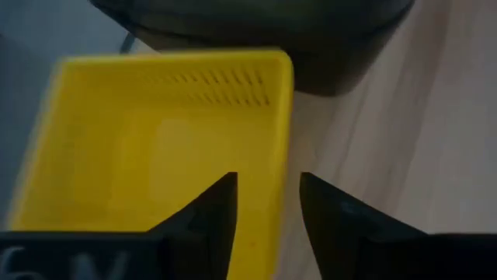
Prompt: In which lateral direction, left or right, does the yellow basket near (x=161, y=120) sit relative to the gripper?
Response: left

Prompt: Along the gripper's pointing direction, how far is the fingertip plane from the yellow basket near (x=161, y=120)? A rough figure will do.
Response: 14 cm

